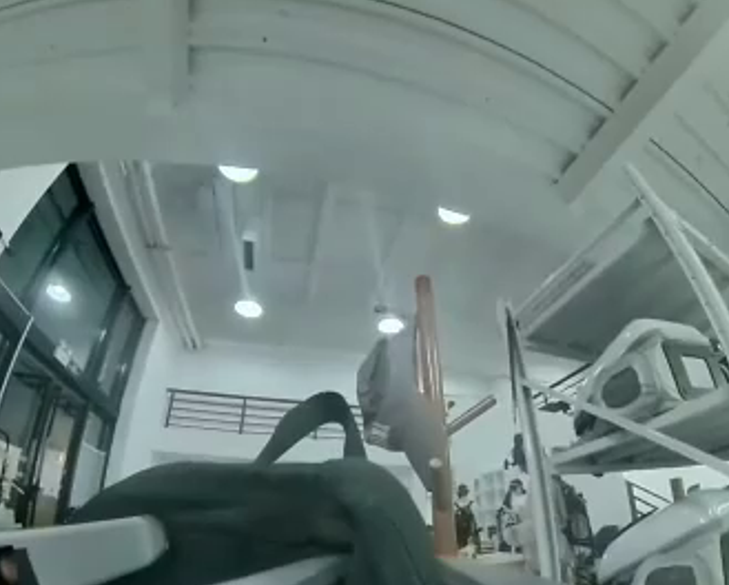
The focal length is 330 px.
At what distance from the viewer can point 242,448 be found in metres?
5.183

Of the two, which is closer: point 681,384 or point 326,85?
point 681,384

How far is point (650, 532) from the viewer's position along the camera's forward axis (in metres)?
0.441

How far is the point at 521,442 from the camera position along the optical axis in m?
0.812

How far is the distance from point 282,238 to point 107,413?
11.890 ft

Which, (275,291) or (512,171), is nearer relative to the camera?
(512,171)

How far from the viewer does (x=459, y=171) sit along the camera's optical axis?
1.618 m

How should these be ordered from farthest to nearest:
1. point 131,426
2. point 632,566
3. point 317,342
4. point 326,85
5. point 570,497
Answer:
point 317,342, point 131,426, point 570,497, point 326,85, point 632,566

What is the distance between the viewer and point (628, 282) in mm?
783

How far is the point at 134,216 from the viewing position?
4.221m

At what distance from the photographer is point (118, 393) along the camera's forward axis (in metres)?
4.475

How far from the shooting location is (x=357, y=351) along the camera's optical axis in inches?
264.03

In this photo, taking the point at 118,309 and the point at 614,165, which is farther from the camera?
the point at 118,309

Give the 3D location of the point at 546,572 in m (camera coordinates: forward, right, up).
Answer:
(0.559, 0.458, -0.666)

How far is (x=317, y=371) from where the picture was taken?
6.436 m

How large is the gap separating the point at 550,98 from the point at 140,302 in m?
5.896

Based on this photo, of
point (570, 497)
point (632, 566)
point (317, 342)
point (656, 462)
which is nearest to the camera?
point (632, 566)

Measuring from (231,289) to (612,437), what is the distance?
18.663 feet

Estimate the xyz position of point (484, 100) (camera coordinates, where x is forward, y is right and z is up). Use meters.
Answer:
(1.463, 0.518, 0.897)

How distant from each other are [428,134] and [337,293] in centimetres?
420.4

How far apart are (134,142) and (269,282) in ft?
13.758

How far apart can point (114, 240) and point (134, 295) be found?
113.8 centimetres

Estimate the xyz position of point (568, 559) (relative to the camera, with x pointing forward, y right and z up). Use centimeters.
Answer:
(129.7, 119.3, -146.2)
